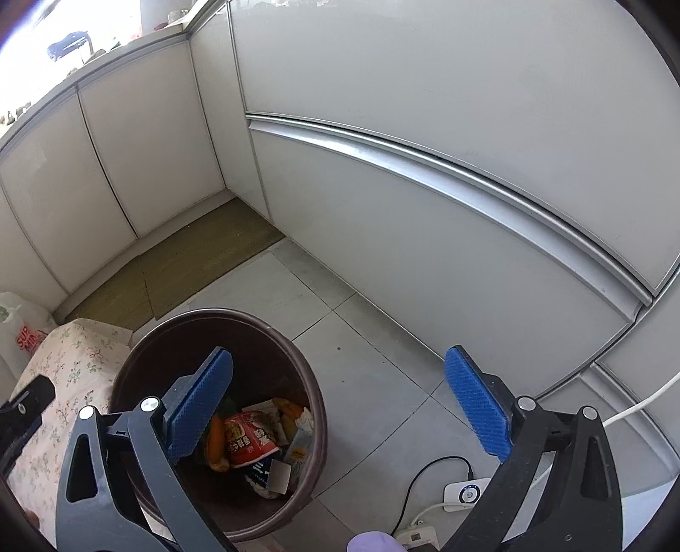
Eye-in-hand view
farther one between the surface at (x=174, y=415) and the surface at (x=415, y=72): the surface at (x=415, y=72)
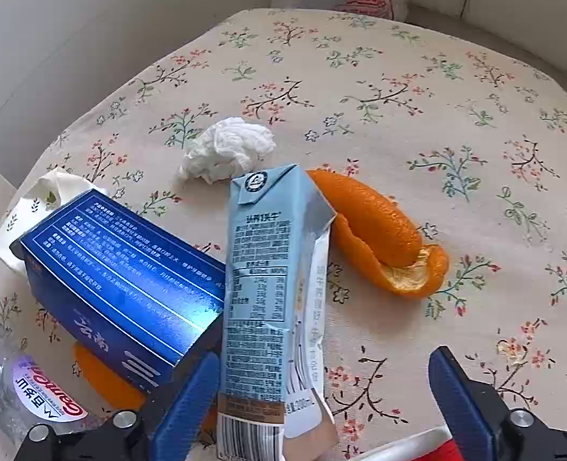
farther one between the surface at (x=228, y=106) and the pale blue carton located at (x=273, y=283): the surface at (x=228, y=106)
